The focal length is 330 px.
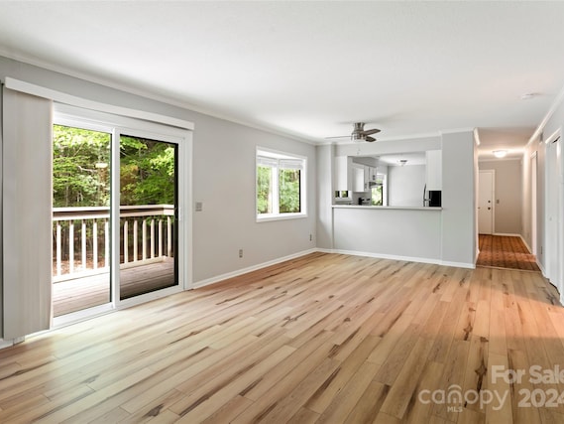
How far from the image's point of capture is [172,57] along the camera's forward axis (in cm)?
281

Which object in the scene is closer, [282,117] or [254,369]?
[254,369]

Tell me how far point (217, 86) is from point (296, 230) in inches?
148

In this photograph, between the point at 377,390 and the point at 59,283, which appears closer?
the point at 377,390

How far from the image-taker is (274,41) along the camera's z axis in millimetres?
2513

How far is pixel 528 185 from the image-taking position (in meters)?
7.66

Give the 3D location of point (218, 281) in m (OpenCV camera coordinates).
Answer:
(-0.92, 1.00, 4.79)

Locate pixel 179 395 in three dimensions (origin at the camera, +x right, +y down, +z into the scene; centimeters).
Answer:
(-63, 114, 205)

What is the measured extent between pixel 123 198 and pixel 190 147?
110cm

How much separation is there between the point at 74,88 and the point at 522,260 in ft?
25.3

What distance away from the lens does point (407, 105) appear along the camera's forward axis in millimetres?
4321

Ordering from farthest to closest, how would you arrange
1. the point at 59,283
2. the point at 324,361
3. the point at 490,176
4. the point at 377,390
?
the point at 490,176 > the point at 59,283 > the point at 324,361 > the point at 377,390

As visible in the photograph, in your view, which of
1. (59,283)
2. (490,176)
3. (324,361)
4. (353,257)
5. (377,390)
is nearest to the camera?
(377,390)

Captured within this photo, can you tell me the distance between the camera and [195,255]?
14.6 ft

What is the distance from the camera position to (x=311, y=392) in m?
2.09

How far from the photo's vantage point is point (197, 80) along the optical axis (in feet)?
11.1

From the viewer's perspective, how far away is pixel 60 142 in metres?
3.89

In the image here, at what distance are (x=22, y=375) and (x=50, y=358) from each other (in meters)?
0.25

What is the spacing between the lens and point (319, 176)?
7.39 meters

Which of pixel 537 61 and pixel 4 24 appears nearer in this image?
pixel 4 24

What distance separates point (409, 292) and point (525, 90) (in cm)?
266

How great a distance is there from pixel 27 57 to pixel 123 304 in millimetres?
2515

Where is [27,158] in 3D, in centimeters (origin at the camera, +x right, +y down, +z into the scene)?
(-217, -46, 279)
